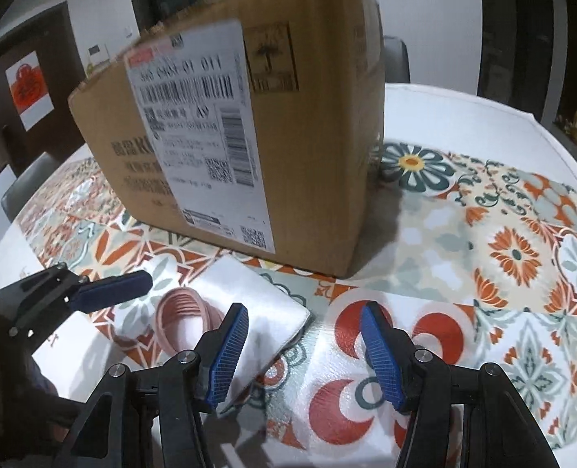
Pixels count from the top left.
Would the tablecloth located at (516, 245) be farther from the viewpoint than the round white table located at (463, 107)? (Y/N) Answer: N
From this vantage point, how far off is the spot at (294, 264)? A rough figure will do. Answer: 16 cm
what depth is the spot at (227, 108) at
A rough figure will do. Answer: 9 cm
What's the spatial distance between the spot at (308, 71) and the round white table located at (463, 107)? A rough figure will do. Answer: 43 cm
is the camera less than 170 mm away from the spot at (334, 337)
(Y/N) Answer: Y
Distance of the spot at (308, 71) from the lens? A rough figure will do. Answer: 7 cm
